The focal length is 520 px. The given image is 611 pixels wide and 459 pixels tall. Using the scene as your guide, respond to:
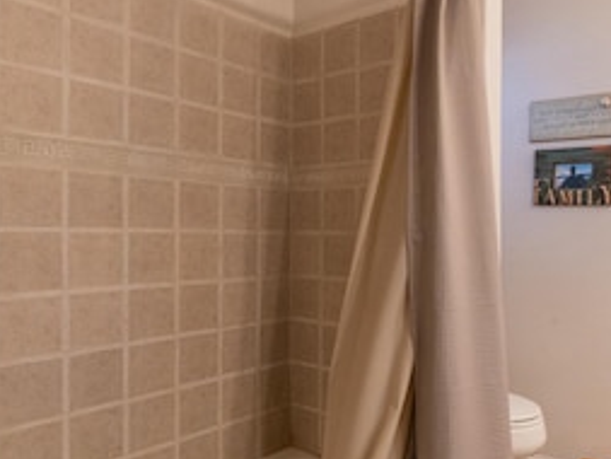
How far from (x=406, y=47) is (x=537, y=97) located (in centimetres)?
104

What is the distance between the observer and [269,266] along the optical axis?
5.59ft

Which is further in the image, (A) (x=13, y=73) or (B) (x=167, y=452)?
(B) (x=167, y=452)

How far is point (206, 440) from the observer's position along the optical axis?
5.09ft

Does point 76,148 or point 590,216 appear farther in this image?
point 590,216

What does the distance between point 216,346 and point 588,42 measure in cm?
173

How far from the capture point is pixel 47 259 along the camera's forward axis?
4.16ft

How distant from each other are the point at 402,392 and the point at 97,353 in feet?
2.44

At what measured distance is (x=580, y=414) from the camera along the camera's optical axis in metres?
1.87

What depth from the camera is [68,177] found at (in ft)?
4.25

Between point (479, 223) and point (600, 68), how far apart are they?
1.15 m

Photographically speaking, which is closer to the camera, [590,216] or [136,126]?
[136,126]

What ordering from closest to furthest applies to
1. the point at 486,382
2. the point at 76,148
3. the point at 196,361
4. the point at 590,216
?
the point at 486,382
the point at 76,148
the point at 196,361
the point at 590,216

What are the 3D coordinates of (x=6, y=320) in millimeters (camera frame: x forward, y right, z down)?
(1216, -611, 190)

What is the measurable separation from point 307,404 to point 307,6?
1.29 meters

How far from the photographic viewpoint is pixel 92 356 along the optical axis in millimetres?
1341

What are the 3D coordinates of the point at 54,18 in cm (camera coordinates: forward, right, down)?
(127, -54, -48)

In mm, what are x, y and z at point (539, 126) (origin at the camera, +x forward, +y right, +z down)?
(1949, 964, -416)

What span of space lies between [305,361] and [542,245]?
3.45 ft

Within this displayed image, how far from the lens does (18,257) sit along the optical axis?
1.23 m

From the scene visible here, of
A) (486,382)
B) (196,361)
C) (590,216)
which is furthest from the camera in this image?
(590,216)

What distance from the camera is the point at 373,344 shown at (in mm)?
1175

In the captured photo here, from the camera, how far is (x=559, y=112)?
6.23ft
